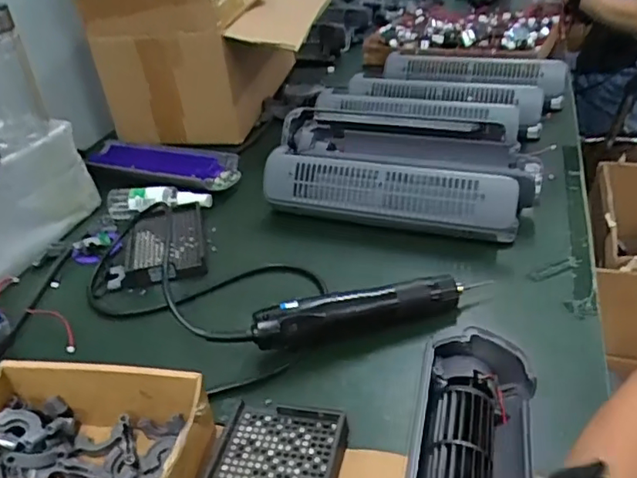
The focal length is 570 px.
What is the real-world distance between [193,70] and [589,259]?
0.637 metres

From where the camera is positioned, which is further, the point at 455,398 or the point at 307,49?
the point at 307,49

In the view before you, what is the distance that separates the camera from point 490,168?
0.657 metres

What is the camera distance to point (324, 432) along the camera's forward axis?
42.7 centimetres

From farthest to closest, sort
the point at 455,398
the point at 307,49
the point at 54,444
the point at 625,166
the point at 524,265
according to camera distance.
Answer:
the point at 307,49 → the point at 625,166 → the point at 524,265 → the point at 54,444 → the point at 455,398

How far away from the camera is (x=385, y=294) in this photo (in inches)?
20.88

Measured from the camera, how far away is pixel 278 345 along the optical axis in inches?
19.85

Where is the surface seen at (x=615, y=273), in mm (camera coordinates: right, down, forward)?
(464, 54, 888)

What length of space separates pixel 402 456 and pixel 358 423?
41 mm

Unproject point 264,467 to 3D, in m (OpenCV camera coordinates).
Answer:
(-0.038, 0.164, 0.407)

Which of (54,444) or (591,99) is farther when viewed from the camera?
(591,99)

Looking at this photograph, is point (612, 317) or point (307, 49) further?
point (307, 49)

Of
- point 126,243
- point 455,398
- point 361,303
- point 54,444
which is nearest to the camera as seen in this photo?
point 455,398

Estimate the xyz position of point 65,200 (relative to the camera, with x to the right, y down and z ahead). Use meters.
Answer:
(-0.330, -0.050, 0.743)

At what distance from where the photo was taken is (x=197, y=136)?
97.6cm

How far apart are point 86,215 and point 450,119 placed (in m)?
0.517

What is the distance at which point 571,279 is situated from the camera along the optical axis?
57.7 cm

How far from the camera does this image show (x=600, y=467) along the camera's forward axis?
0.825ft

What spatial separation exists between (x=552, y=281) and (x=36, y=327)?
0.530 metres

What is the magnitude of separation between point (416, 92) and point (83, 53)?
0.553 metres

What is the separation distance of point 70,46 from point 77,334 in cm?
54.0

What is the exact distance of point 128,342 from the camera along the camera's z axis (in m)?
0.551

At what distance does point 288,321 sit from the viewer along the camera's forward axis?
0.504m
